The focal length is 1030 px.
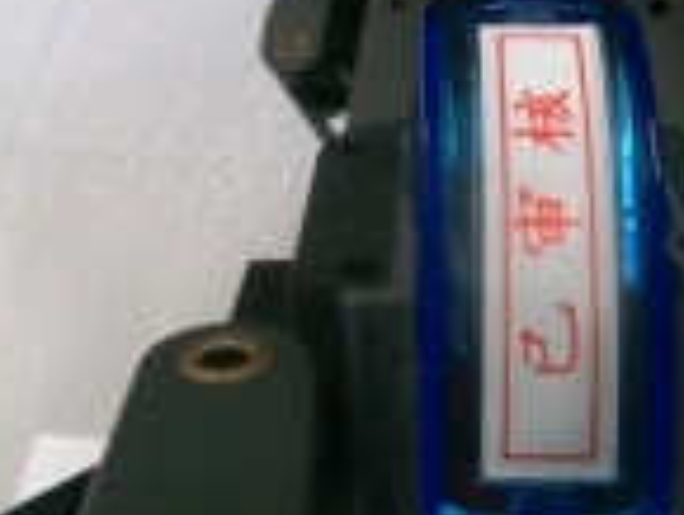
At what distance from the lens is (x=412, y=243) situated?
9.5 centimetres

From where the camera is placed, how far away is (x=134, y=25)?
0.374m

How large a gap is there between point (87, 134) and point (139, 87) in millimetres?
27

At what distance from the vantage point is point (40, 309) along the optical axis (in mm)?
291

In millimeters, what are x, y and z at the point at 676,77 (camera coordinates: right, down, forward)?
(47, -25, 141)

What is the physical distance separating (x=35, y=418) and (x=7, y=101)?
4.88 inches

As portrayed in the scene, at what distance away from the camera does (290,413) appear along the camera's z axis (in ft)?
0.240

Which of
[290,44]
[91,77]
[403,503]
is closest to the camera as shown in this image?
[403,503]

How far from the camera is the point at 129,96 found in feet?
1.147

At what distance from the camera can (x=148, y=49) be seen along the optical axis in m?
0.367

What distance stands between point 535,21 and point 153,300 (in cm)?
20.4

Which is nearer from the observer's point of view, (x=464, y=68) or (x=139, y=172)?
(x=464, y=68)

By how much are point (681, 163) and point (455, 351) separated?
0.032 meters

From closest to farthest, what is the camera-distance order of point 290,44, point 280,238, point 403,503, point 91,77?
point 403,503, point 290,44, point 280,238, point 91,77

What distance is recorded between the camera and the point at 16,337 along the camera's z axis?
0.285 metres

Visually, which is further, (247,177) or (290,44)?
(247,177)

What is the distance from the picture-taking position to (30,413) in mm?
269

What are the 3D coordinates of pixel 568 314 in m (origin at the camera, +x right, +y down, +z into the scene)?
(0.021, 0.005, 0.094)

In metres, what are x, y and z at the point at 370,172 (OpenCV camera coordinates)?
(0.003, -0.009, 0.105)

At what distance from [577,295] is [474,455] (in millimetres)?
18

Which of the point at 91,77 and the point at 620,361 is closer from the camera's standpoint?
the point at 620,361

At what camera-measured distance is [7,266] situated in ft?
0.988

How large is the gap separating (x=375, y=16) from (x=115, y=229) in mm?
171
